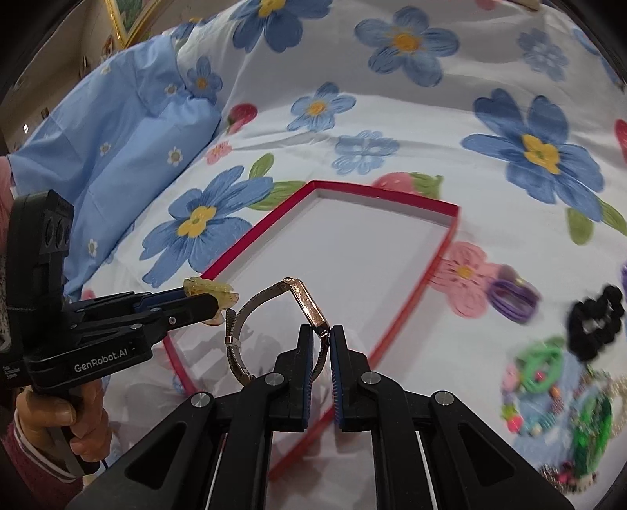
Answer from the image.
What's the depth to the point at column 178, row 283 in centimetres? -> 29cm.
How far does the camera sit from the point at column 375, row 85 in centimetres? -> 35cm.
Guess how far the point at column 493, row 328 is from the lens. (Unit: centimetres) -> 15cm.
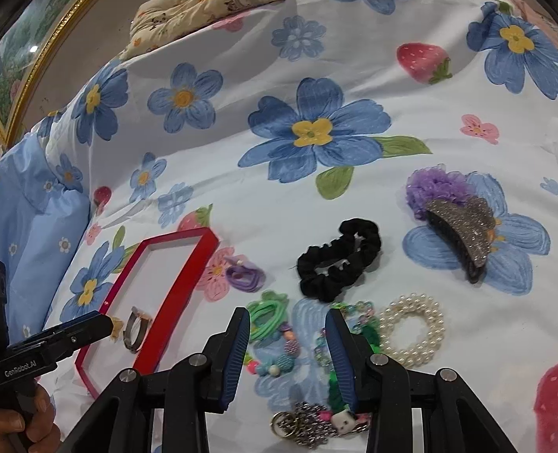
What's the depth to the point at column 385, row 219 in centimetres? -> 25cm.
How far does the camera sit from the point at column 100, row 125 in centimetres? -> 48cm.
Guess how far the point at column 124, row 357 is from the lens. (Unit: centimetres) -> 25cm.
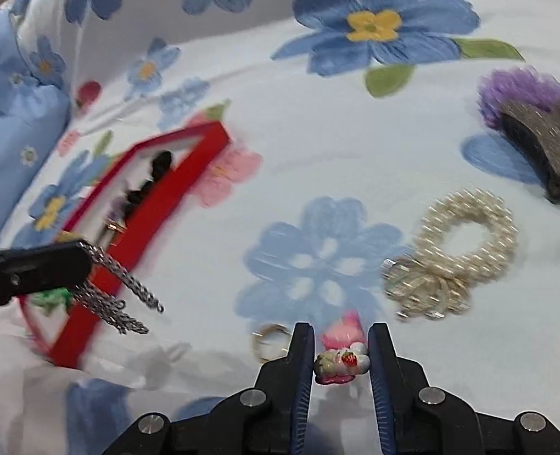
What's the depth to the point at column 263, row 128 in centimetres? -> 35cm.
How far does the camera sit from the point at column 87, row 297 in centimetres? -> 15cm.
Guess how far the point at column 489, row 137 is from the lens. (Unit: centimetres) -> 22cm.
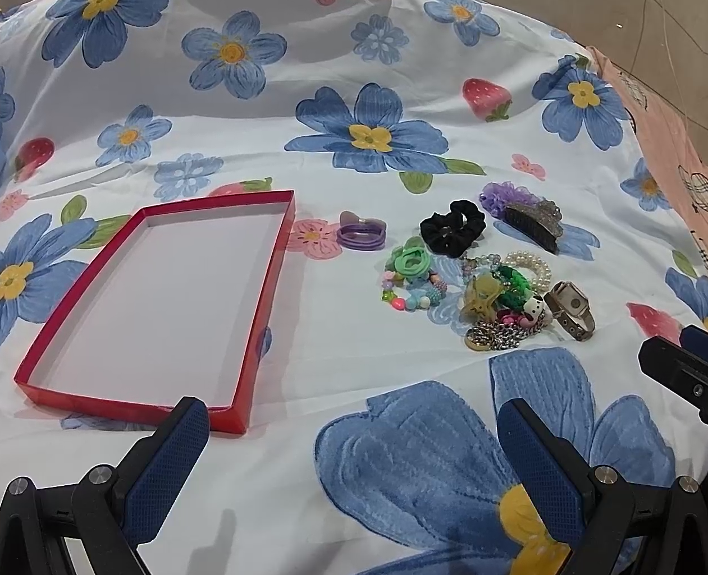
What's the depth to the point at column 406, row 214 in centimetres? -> 40cm.
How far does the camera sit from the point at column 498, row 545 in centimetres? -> 13cm.
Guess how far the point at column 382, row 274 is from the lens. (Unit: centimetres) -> 32cm.
